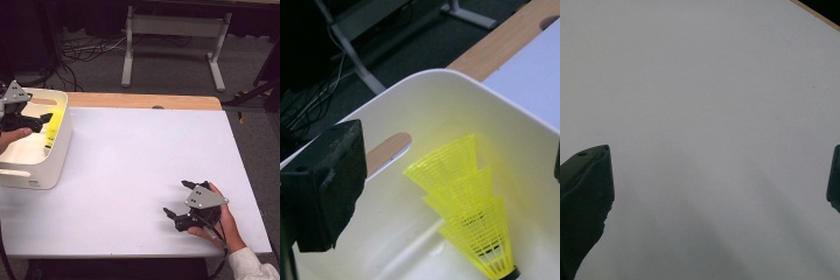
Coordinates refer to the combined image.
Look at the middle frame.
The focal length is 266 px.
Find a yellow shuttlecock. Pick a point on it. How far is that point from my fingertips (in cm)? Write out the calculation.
Where the fingertips would meet: pixel (466, 161), depth ≈ 11.2 cm
Yellow shuttlecock: pixel (476, 225), depth ≈ 21.2 cm
Ahead = object depth - fingertip depth = 21.2 - 11.2 = 10.0 cm
Right of the fingertips ≈ 1.7 cm
Down from the fingertips ≈ 5.7 cm
Total distance = √(ahead² + right² + down²) = √(10.0² + 1.7² + 5.7²) = 11.6 cm
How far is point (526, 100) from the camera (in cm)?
33.8
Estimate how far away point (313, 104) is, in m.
1.65
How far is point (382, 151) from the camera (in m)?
0.37
